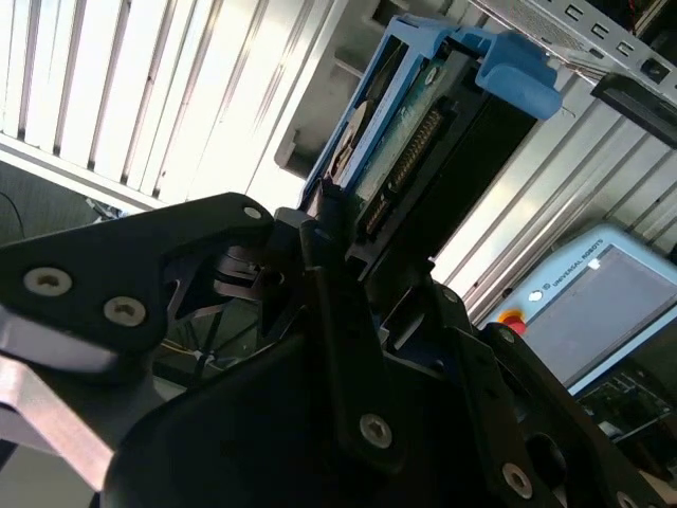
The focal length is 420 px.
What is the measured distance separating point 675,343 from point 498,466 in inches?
86.86

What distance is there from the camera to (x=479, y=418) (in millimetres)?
77

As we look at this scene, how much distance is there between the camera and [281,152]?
48.4cm

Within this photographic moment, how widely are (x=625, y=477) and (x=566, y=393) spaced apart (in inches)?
0.84

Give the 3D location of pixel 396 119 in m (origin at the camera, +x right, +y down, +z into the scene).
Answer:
(0.021, -0.046, 0.144)

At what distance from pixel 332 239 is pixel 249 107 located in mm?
394

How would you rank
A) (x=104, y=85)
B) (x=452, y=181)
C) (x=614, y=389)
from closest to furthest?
(x=452, y=181) < (x=104, y=85) < (x=614, y=389)

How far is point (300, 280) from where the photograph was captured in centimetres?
9.8

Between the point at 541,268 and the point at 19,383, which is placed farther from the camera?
the point at 541,268

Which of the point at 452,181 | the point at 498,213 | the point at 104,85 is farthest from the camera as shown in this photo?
the point at 498,213

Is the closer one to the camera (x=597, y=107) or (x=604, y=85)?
(x=604, y=85)

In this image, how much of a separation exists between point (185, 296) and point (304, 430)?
0.153ft

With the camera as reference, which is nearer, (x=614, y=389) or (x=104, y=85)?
(x=104, y=85)

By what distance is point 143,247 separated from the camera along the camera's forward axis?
82 mm

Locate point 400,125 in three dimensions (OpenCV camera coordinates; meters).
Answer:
(0.020, -0.040, 0.134)

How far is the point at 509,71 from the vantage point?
0.09 metres

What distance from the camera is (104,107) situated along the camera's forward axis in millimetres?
467

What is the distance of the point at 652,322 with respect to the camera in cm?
59.1

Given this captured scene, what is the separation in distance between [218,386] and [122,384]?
1.5 cm

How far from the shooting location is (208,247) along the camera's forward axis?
3.71 inches

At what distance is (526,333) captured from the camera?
0.59m

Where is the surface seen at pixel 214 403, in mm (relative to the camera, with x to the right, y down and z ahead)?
(-19, 23, 65)

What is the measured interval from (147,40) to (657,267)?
0.66m
